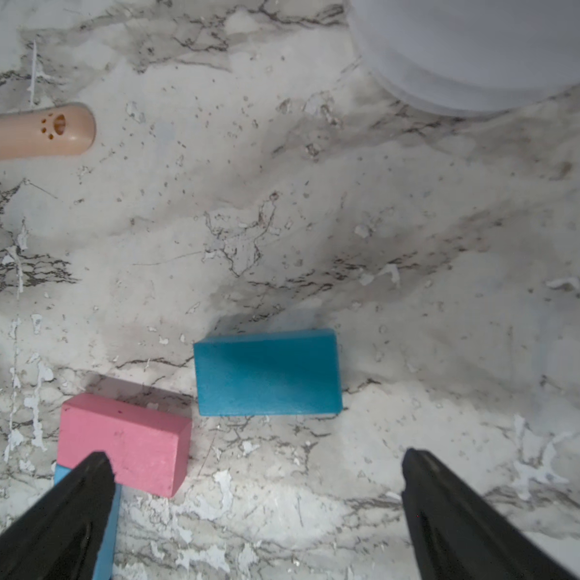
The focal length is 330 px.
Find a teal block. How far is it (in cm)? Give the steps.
Pixel: (266, 372)
Opposite edges: (196, 380), (338, 370)
Span in the image = √((338 - 196)² + (380 - 370)²) = 142 px
Real span ≈ 5.8 cm
Distance = focal length × real span / span in the image = 330 × 5.8 / 142 = 13.5 cm
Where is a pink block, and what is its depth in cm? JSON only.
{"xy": [124, 442], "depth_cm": 14.6}
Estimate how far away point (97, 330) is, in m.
0.164
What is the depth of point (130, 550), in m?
0.163
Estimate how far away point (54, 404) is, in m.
0.171
